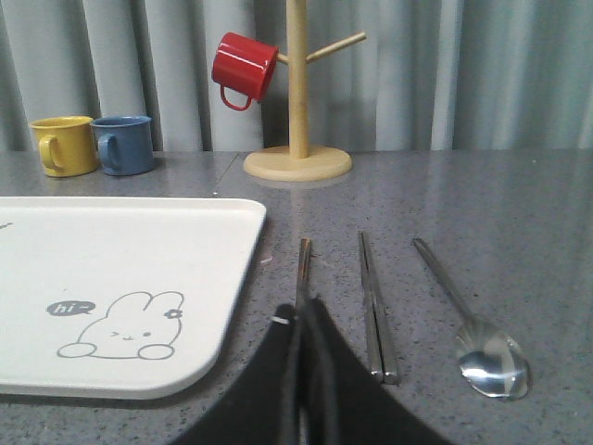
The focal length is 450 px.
To drag the fork at (303, 264) away from the spoon at (471, 329), should I pull it rightward in the picture? Answer in JSON. Answer: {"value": "no"}
Suppose the picture is reflected across a vertical line. Would the spoon at (471, 329) then sit to the left or right of the chopsticks at (375, 311)? Answer in JSON. Answer: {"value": "left"}
If the wrist turned the camera toward the tray at (111, 278), would it be turning left or right? Answer in JSON. Answer: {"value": "left"}
